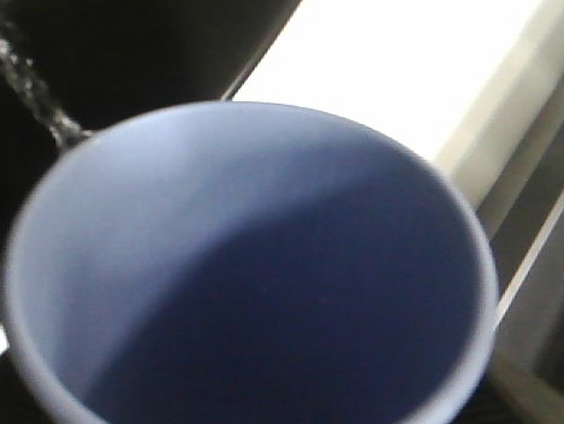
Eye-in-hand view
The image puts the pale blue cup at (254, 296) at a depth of 162mm.
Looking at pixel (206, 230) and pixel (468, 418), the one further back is pixel (206, 230).
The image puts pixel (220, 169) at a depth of 145mm.
